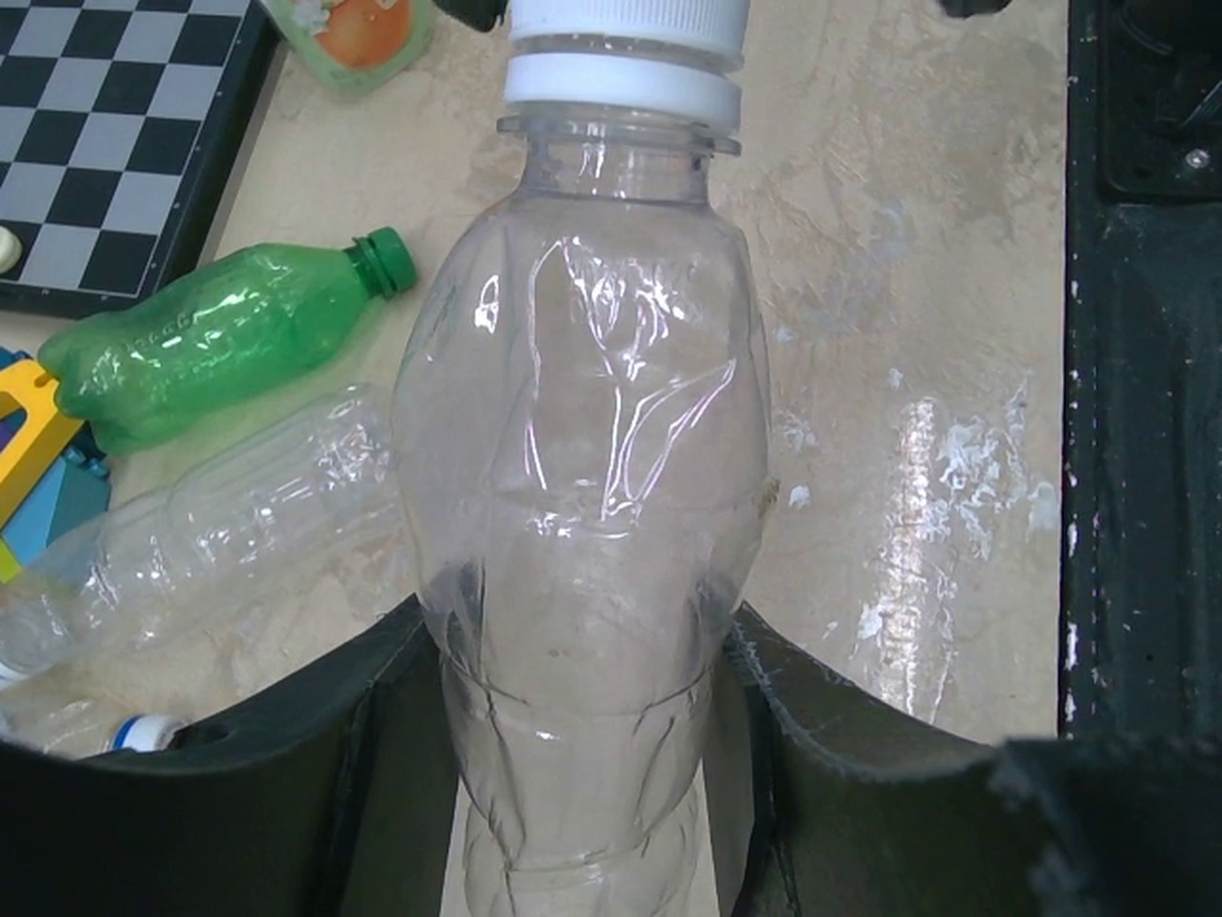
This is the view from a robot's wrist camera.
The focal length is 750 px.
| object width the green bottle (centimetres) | 5.8 |
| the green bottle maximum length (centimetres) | 16.1 |
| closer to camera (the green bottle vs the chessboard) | green bottle |
